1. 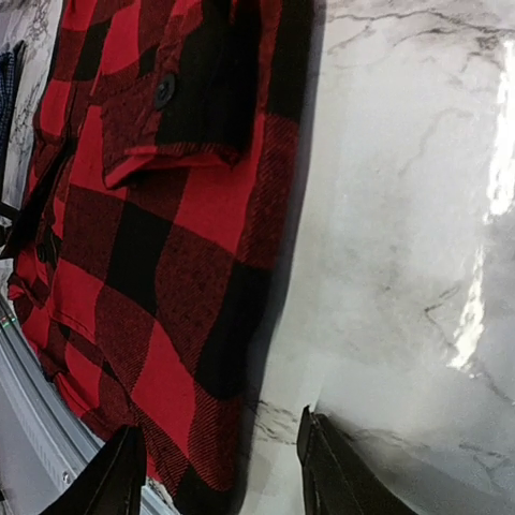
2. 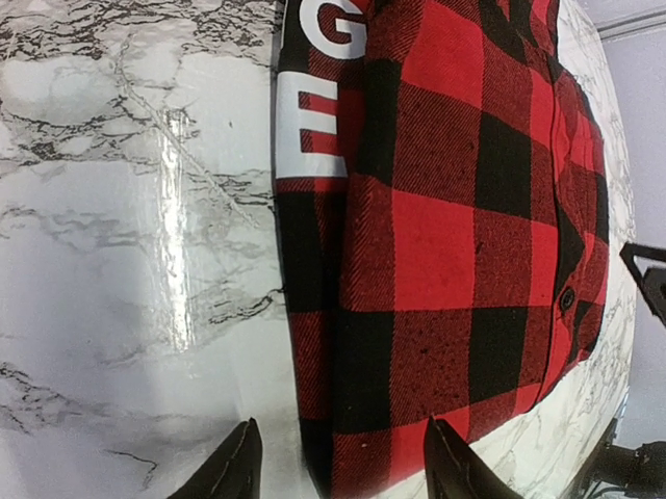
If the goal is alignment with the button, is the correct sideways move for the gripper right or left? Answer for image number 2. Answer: right
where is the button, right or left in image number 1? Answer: left
